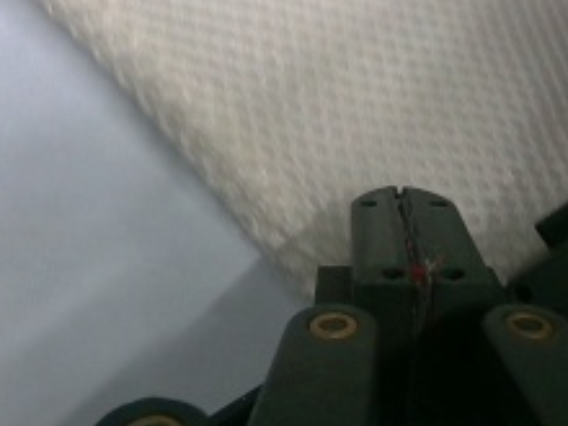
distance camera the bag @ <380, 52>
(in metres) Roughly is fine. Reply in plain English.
Looking through the camera, the bag @ <380, 52> is about 0.13m away.
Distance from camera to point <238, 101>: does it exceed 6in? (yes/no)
no
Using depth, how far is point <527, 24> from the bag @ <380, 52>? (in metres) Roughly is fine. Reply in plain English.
The direct distance between point <527, 24> and the bag @ <380, 52> works out to 0.04m.
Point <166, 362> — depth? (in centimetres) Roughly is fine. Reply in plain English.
Measured from the camera, point <166, 362> is 10cm away.
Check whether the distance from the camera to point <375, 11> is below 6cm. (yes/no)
no
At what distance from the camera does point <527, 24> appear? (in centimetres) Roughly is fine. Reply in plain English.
The camera is separated from point <527, 24> by 14cm.
